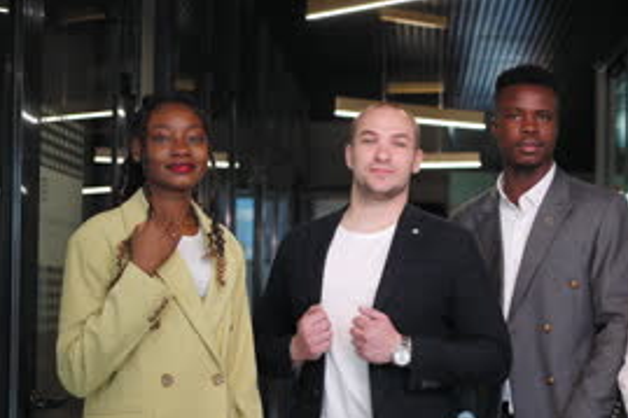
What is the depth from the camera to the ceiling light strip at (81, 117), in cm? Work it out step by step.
Edge pixels: (39, 119), (114, 113)
Real size parallel to the image plane ≈ 22.3 cm
Size in pixels = √((114 − 39)² + (119 − 113)²) = 75 px
Focal length ≈ 990 px
Depth = focal length × real size / size in pixels = 990 × 22.3 / 75 = 294.4 cm
